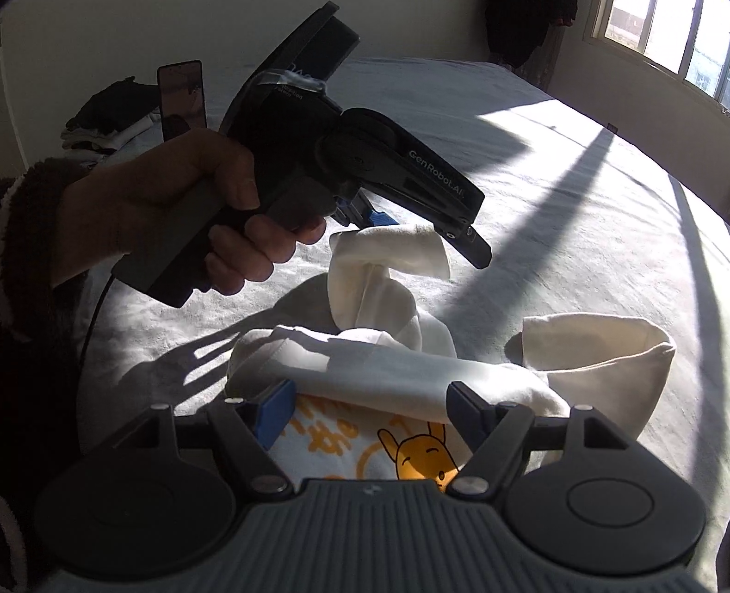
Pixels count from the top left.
Operator: What is the depth value of the grey bed at (551, 203)? Answer in millimetres.
Robot: 461 millimeters.
Operator: Along the viewing direction, how far away is the surface at (663, 275)? Answer in millimetres.
Robot: 390 millimeters.
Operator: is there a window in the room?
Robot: yes, at the top right
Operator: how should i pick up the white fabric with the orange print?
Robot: pinch a raised fold and lift gently
Operator: Find which of the upright phone at (180, 91) and the surface at (169, 284) lies farther from the camera.
Robot: The upright phone at (180, 91).
Operator: Along the viewing direction, how far away is the surface at (597, 396)? Answer in millimetres.
Robot: 204 millimeters.
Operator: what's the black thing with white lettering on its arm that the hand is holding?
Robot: it's a hand-held gripper with the name genrobot.ai on it.
